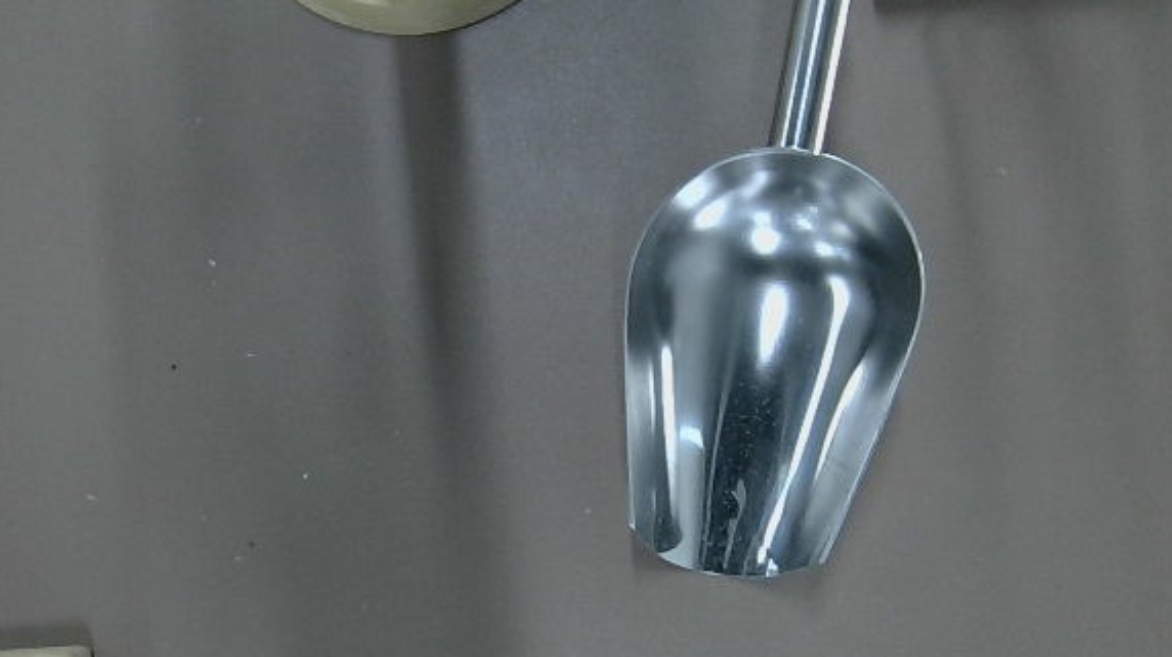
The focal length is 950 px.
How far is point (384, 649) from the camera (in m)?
0.361
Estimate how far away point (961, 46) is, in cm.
35.6
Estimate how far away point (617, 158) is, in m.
0.363
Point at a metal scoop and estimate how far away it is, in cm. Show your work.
Pixel: (775, 291)
Endpoints: (762, 576), (784, 75)
Size in the image = √((784 - 762)² + (576 - 75)²) = 501 px
Actual size ≈ 17.2 cm
Distance = focal length · actual size / size in the image = 950 · 17.2 / 501 = 32.6 cm
